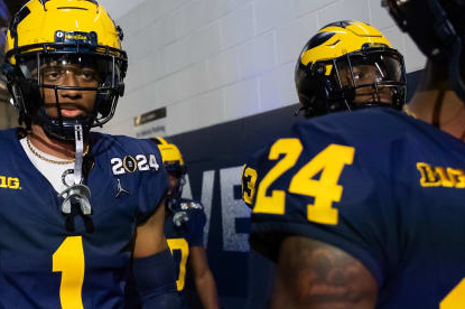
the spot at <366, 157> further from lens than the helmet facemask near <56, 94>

No

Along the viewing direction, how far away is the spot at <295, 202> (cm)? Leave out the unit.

77.3

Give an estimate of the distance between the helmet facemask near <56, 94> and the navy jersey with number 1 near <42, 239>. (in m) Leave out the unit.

0.301

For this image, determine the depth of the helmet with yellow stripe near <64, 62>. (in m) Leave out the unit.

1.488

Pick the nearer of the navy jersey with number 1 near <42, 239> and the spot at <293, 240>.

spot at <293, 240>

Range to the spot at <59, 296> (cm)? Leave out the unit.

138.8

